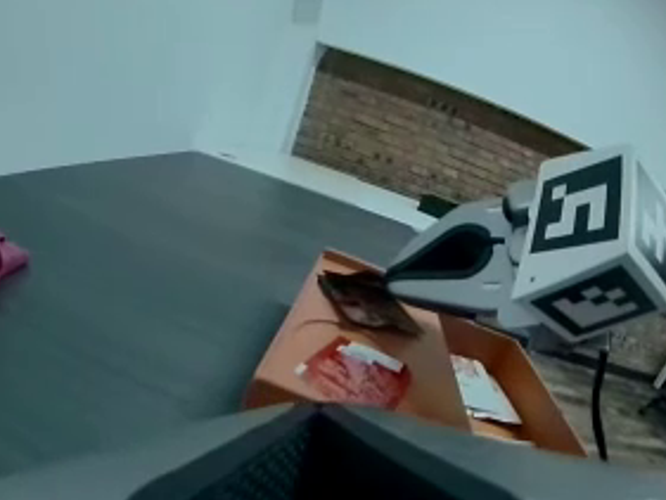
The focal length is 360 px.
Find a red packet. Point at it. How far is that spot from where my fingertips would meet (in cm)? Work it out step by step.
Where the fingertips would meet: pixel (336, 400), depth ≈ 11.0 cm
Red packet: pixel (351, 373), depth ≈ 20.8 cm
Ahead = object depth − fingertip depth = 20.8 − 11.0 = 9.8 cm
Right of the fingertips ≈ 1.6 cm
Down from the fingertips ≈ 3.0 cm
Distance = √(ahead² + right² + down²) = √(9.8² + 1.6² + 3.0²) = 10.4 cm
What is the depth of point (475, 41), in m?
1.61
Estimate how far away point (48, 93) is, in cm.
50.8
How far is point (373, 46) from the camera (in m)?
1.69
